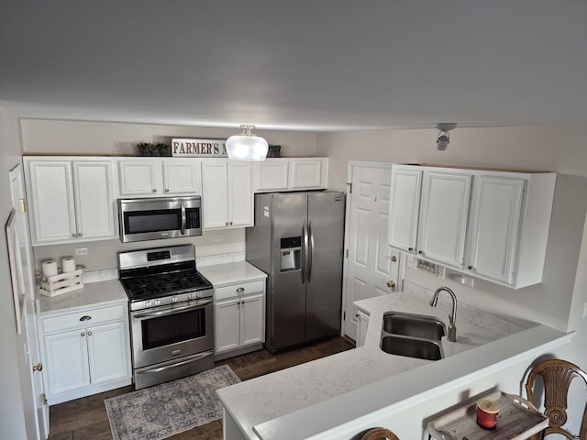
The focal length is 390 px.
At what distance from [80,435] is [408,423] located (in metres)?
2.61

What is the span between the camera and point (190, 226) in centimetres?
405

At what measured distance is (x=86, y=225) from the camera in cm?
355

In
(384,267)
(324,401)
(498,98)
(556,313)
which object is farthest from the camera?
(384,267)

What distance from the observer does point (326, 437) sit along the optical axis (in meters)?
1.76

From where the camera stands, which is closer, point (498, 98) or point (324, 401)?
point (498, 98)

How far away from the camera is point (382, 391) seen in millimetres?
2037

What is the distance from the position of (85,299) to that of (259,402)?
2.22 m

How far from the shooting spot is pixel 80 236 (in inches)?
139

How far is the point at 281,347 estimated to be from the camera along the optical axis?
4434mm

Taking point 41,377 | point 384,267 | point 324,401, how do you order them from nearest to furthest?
point 324,401 → point 41,377 → point 384,267

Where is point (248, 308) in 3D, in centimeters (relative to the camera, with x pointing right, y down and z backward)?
(-50, 97, -428)

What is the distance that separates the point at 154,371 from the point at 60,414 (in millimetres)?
800

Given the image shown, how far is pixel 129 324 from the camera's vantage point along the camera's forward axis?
364 centimetres

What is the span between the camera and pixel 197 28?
1.57 feet

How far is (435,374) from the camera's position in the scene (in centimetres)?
221

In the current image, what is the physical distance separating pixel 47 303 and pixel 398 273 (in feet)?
10.6

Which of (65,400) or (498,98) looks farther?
(65,400)

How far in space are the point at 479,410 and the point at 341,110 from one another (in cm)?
181

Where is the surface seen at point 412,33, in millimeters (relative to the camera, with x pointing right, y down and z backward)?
(143, -225, -472)

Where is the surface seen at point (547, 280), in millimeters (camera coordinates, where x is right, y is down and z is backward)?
(1751, 421, -2707)

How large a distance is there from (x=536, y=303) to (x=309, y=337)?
97.8 inches

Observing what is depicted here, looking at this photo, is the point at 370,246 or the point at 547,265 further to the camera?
the point at 370,246
